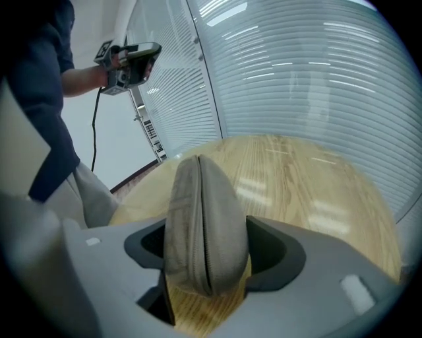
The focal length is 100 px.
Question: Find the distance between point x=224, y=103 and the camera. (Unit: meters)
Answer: approximately 0.424 m

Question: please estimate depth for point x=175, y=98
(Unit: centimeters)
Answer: approximately 62.8 cm

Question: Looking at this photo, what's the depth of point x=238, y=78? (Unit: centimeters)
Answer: approximately 31.2 cm

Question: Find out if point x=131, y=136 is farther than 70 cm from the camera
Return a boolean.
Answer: true

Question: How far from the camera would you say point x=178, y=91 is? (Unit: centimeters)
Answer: approximately 56.7 cm

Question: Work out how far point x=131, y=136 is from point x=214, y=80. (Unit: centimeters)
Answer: approximately 227.7 cm

